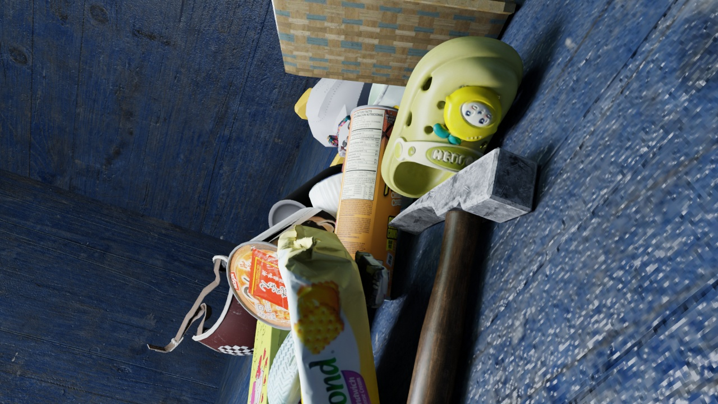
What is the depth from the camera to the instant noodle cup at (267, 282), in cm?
64.2
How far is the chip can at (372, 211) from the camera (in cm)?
59.9
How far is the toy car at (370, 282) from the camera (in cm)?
50.3
